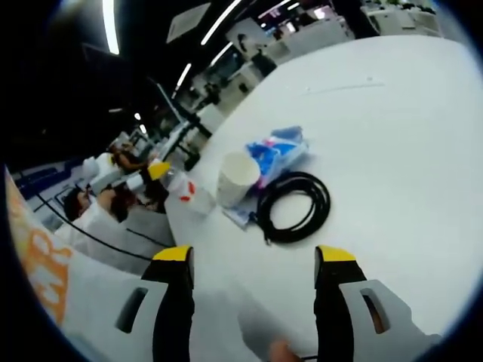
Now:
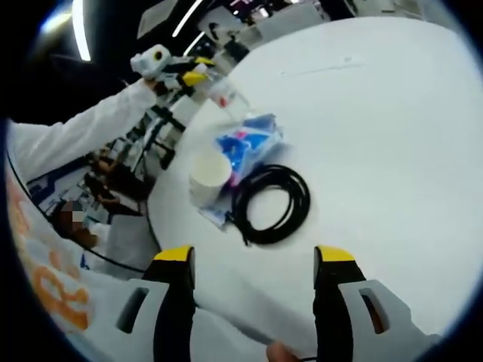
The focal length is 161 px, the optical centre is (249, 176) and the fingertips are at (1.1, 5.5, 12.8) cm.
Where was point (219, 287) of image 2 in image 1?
[235, 285]
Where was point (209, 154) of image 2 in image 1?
[240, 156]
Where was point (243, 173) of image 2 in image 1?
[271, 176]
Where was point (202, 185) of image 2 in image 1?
[232, 184]
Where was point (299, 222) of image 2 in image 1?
[318, 225]
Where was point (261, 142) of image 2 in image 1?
[289, 151]
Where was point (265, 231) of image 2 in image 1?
[285, 231]
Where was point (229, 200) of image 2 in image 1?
[255, 201]
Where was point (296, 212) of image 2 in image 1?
[317, 215]
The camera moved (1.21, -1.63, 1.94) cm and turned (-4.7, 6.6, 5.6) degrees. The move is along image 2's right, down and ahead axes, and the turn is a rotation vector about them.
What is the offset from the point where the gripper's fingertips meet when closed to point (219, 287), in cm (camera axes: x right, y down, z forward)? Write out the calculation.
Same point in image 1: (235, 285)
Lens distortion: too large to triangulate
Estimated depth ≈ 19.8 cm
Right of the camera ≈ -4.7 cm
Down from the camera ≈ 17.0 cm
Offset = (right, down, depth) - fingertips = (-4.7, 17.0, 19.8) - (1.1, 5.5, 12.8) = (-5.8, 11.5, 7.0) cm
Between the fingers? no
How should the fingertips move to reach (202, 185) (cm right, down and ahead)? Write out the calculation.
Same point in image 1: (232, 184)
Lens distortion: small
With the camera's turn undone = (232, 184) rotated by (4.7, -6.6, -5.6) degrees = (213, 173)
Disparity in y = 173 - 185 = -12 px
Pixels from centre = 173 - 176 = -3 px
Depth = (focal length × move down - pixels from centre × move ahead) / disparity = (161 × (-1.63) - (-3) × 1.94) / (-12) = (-262.43 - (-5.82)) / (-12) = -256.61 / (-12) = 21.4 cm
Right of the camera ≈ -6.5 cm
Down from the camera ≈ 1.3 cm
Offset = (right, down, depth) - fingertips = (-6.5, 1.3, 21.4) - (1.1, 5.5, 12.8) = (-7.6, -4.2, 8.6) cm
Between the fingers? no
